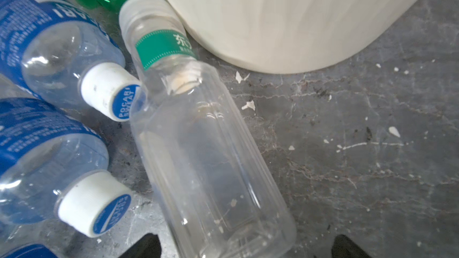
**Question:** Do you disagree or agree: the gripper isn't to the left of the green label at (165, 42) in the wrist camera image.
**Answer:** agree

**Question:** Is the green label at (165, 42) in the direction the gripper goes when it moves left in the camera image?
**Answer:** yes

